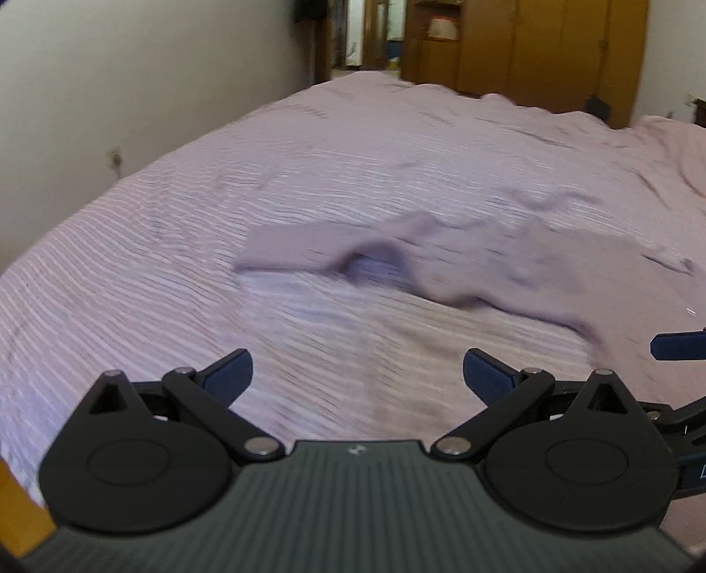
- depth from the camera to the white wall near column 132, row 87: 118.6 cm
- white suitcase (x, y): not in the image
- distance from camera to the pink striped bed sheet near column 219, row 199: 39.0 cm
